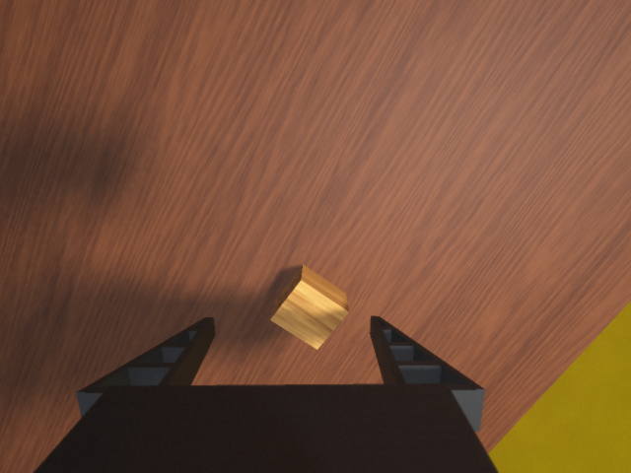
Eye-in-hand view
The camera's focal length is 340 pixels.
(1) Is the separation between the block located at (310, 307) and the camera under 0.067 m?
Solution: no
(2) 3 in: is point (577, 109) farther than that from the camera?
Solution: yes
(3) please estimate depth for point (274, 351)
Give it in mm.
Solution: 194
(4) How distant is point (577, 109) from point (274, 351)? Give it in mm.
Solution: 196
